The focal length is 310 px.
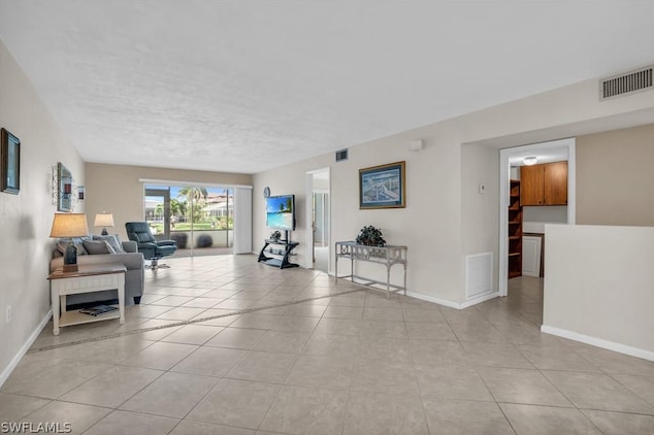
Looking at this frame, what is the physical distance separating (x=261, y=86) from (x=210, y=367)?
247 cm

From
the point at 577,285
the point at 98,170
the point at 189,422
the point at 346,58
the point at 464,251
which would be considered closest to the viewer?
the point at 189,422

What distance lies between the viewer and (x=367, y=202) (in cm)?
504

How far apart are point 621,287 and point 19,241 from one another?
5.02 m

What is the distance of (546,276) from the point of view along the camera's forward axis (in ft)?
10.3

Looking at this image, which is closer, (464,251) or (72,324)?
(72,324)

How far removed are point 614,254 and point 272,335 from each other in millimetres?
3175

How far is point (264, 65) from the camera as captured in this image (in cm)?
250

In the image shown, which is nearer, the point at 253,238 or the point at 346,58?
the point at 346,58

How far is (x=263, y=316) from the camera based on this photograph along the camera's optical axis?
3.52 metres

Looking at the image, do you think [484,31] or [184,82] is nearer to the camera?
[484,31]

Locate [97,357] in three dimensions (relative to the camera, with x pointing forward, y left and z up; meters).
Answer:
(2.53, 1.89, -1.15)

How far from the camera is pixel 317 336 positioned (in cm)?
296

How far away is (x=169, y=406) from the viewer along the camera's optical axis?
189 cm

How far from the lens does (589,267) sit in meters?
2.83

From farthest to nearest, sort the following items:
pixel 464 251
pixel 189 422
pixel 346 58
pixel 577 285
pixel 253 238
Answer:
pixel 253 238 > pixel 464 251 > pixel 577 285 > pixel 346 58 > pixel 189 422

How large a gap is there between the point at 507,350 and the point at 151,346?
3123mm

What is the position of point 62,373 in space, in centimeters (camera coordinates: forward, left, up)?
(227, 195, -115)

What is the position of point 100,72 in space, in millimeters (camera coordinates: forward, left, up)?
(2615, 1926, 1233)

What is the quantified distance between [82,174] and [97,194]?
2.50 ft

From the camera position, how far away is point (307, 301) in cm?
416

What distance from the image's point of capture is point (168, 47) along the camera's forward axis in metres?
2.22

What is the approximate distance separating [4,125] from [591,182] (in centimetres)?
535
